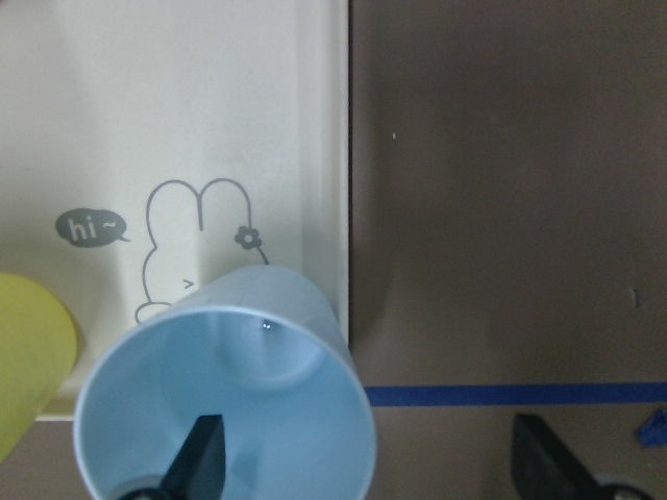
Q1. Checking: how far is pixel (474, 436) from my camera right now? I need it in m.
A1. 0.218 meters

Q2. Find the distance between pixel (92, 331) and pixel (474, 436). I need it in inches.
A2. 6.8 inches

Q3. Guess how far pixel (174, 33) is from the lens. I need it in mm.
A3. 179 millimeters

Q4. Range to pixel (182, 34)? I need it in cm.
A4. 17.9 centimeters

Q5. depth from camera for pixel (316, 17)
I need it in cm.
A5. 17.6 centimeters

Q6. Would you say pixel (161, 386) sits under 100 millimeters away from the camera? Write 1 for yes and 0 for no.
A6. 0

